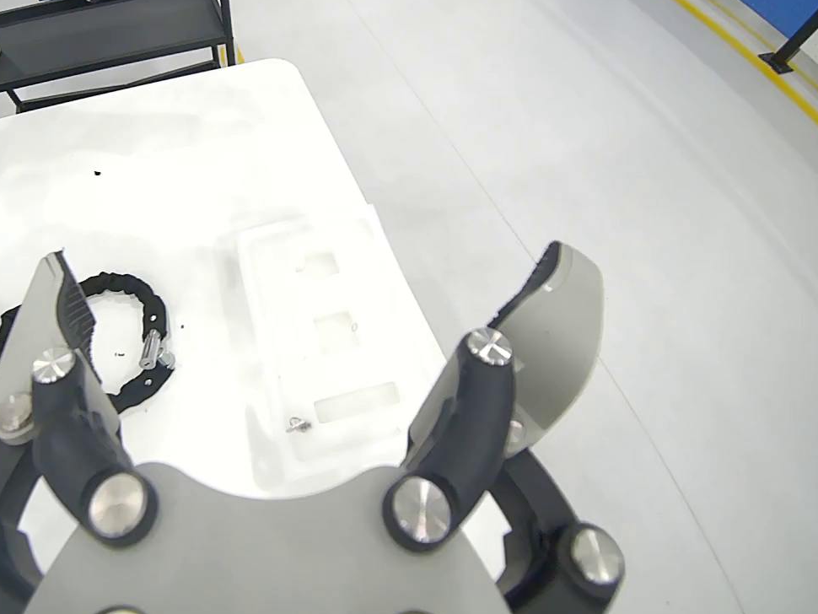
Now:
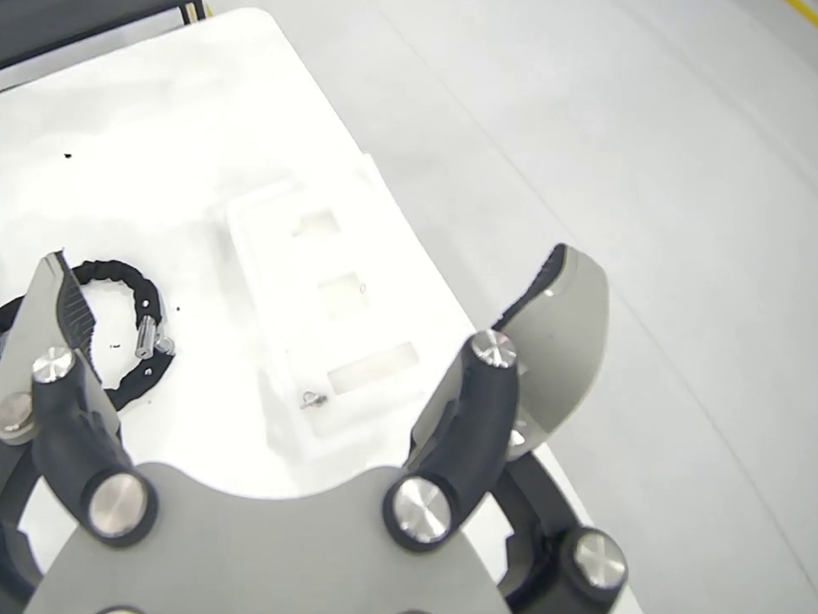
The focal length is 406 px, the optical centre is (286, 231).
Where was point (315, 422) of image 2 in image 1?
[298, 447]
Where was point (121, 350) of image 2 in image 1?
[125, 359]
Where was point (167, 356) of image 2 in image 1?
[167, 369]
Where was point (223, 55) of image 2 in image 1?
[249, 98]
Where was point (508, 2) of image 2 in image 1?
[518, 71]
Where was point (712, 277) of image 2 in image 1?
[694, 354]
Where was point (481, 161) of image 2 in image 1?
[479, 218]
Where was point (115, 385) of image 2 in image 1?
[115, 390]
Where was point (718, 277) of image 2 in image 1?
[700, 355]
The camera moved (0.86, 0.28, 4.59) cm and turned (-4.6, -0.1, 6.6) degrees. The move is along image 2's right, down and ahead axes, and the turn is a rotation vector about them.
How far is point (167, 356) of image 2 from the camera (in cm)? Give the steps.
Match in image 1: (167, 369)
Lens distortion: small
Corrected for the turn = (167, 369) rotated by (4.6, 0.1, -6.6) degrees = (185, 346)
Shift in x = 185 - 167 = 18 px
Pixels from centre = 185 - 286 = -101 px
Depth = (focal length * move right - pixels from centre * move ahead) / shift = (406 * 0.86 - (-101) * 4.59) / 18 = (349.16 - (-463.59)) / 18 = 812.75 / 18 = 45.2 cm
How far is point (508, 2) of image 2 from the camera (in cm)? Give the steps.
Match in image 1: (518, 71)
Lens distortion: too large to triangulate
Depth by eye ~ 158.2 cm
